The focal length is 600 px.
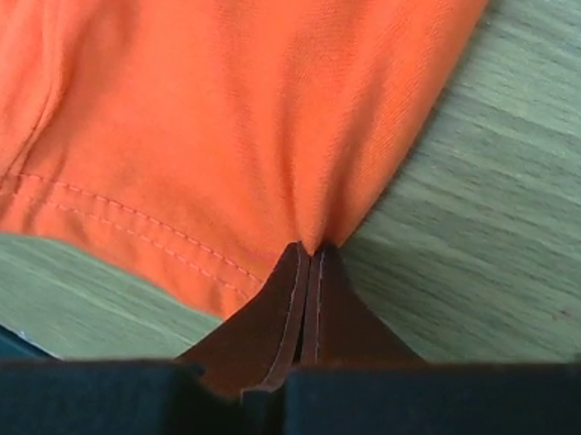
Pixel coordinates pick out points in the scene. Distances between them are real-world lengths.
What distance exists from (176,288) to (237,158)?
0.158 ft

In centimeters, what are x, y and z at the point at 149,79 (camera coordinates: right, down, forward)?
(-3.5, -3.5, 15.1)

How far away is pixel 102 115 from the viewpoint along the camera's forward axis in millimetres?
161

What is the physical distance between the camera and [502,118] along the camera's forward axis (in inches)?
4.85

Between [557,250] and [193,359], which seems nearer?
[193,359]

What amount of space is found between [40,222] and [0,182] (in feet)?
0.051

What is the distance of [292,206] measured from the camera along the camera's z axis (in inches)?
5.82

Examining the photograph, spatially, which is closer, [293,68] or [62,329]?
[293,68]

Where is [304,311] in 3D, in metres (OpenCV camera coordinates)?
(0.002, 0.016, 0.101)

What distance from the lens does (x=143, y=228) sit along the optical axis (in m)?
0.170

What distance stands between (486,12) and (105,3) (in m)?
0.090

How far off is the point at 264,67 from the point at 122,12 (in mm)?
39

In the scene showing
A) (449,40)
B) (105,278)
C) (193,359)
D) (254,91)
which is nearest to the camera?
(193,359)

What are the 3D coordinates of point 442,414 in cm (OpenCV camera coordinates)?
(0.8, 1.1, 3.2)

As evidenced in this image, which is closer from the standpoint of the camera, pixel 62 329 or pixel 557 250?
pixel 557 250

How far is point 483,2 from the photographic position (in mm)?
112

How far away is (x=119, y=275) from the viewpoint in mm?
190

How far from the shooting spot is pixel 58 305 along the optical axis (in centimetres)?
20.9

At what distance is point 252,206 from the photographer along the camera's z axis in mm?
153

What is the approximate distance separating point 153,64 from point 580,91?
3.91 inches

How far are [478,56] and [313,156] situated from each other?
43mm

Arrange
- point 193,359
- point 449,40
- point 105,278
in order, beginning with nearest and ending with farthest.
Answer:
point 193,359
point 449,40
point 105,278

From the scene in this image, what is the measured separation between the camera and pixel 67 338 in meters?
0.214
